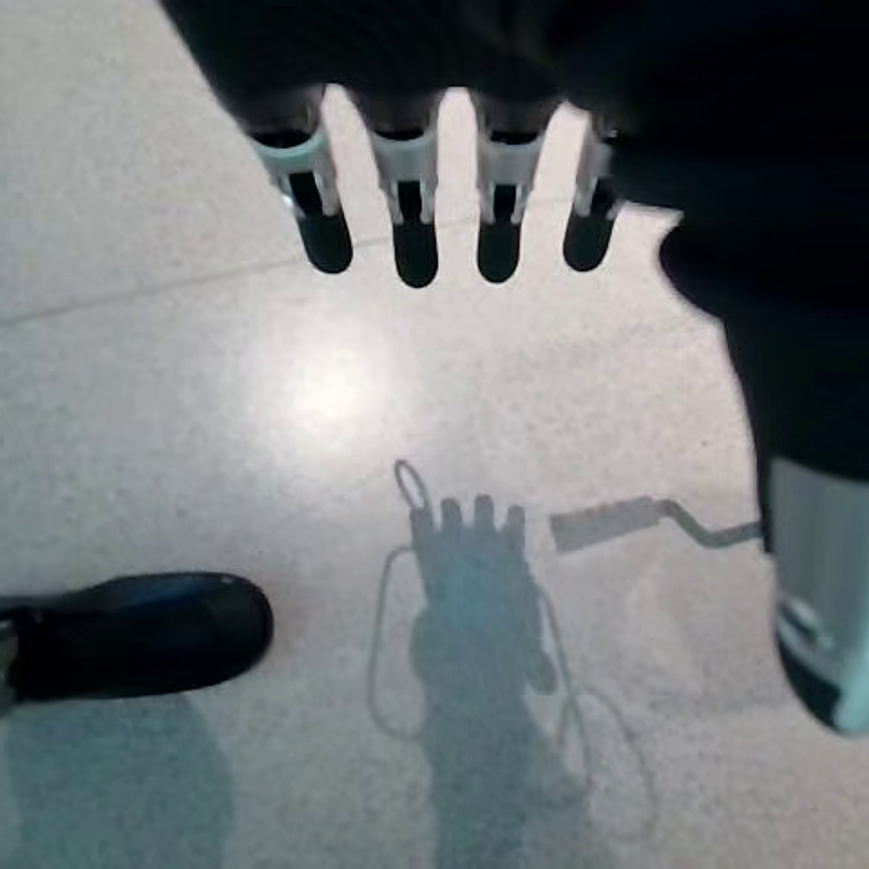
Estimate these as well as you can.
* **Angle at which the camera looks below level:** 76°
